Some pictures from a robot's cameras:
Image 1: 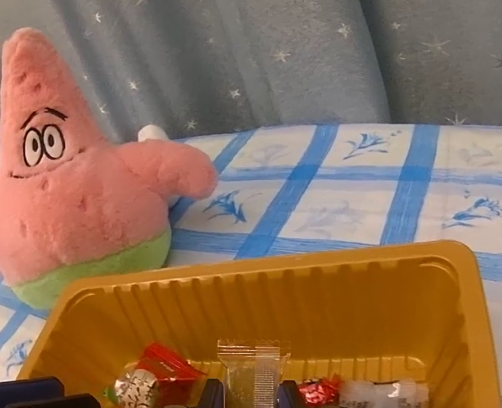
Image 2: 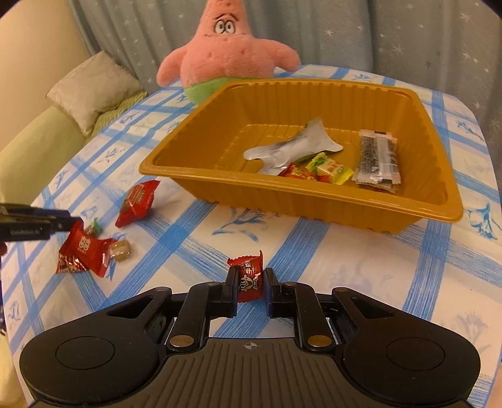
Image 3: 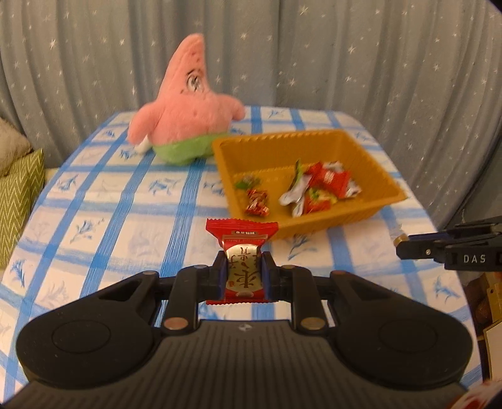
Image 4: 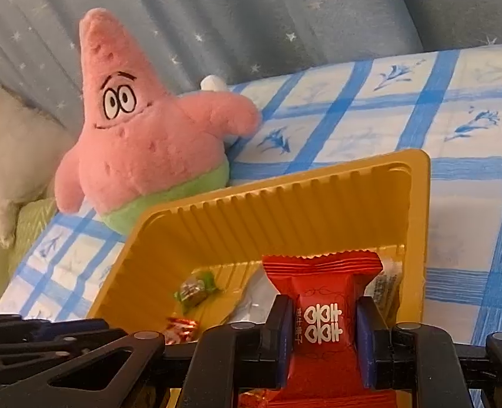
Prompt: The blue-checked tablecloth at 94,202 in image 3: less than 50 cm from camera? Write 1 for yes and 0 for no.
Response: 1

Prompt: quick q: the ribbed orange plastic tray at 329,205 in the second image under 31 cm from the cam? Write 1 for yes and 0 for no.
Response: 1

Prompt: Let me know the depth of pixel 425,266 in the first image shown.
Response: That's 20.2 cm.

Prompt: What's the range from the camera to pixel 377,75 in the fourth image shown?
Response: It's 51.3 cm away.

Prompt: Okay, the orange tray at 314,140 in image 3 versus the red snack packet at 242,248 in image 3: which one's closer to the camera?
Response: That would be the red snack packet.

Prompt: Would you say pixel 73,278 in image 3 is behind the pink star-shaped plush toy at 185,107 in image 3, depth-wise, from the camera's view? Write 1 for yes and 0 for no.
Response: 0

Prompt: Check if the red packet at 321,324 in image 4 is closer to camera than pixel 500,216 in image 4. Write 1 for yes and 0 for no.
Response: 1

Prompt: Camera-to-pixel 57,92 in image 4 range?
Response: That's 121.1 cm.

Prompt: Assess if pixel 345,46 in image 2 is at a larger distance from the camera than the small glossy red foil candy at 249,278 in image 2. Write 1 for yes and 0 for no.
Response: 1

